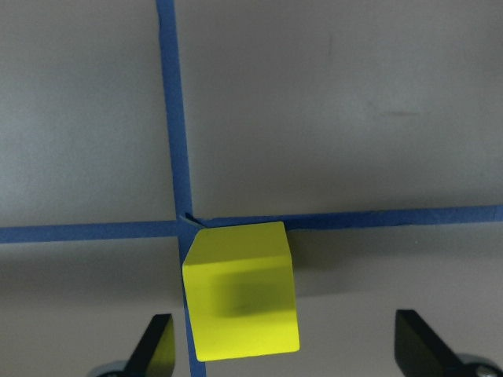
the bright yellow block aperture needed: 4.7cm
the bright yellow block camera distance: 16.0cm
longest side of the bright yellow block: 6.6cm
